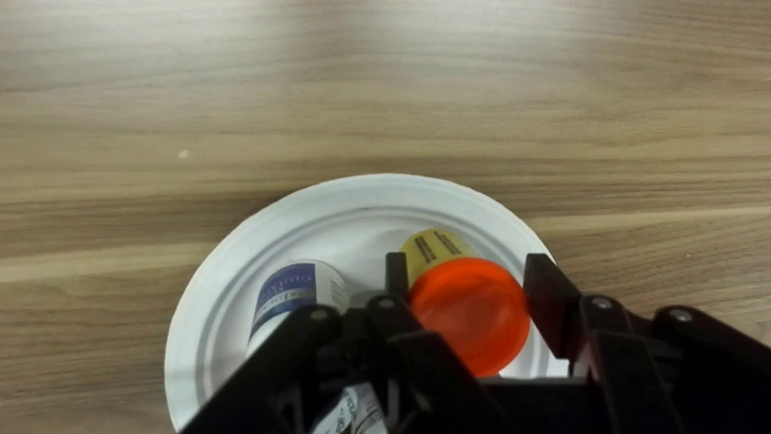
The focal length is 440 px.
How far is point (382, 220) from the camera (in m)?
0.222
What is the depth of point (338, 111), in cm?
21.7
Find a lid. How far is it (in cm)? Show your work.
Location: (473, 319)
Edge pixels: (434, 267), (519, 351)
Span in the image = √((519 − 434)² + (351 − 267)²) = 120 px
Actual span ≈ 4.6 cm
Distance = focal length × actual span / span in the image = 440 × 4.6 / 120 = 16.9 cm
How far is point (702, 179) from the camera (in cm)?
25.8
